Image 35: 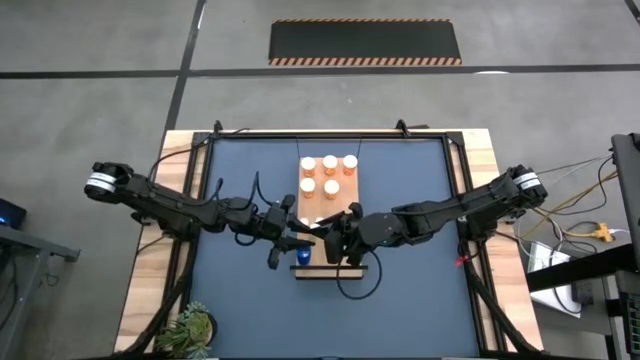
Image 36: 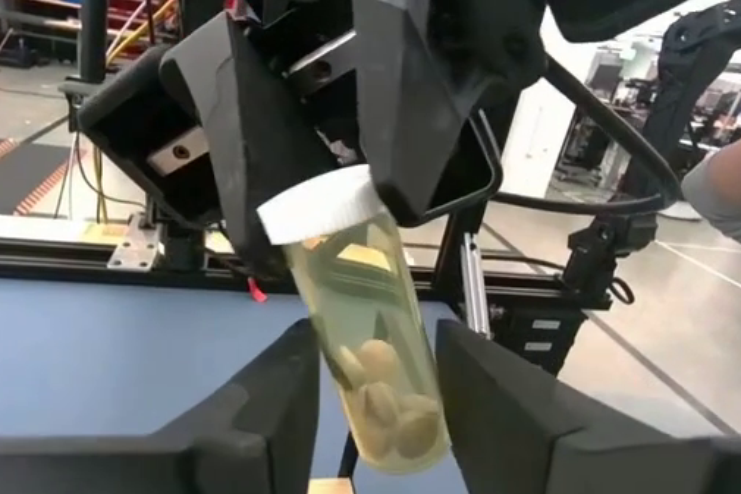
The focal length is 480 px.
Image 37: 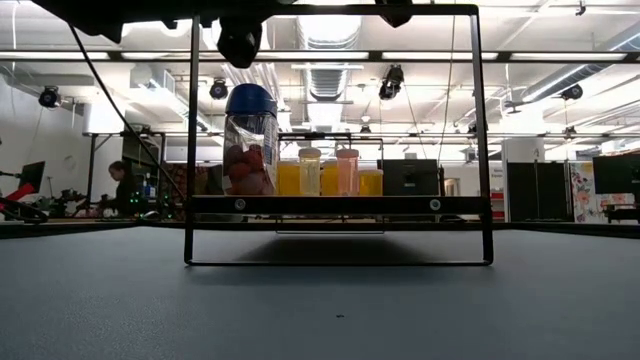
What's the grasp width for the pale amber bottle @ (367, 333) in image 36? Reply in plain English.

To fit around the pale amber bottle @ (367, 333) in image 36, the fingers should spread 0.020 meters.

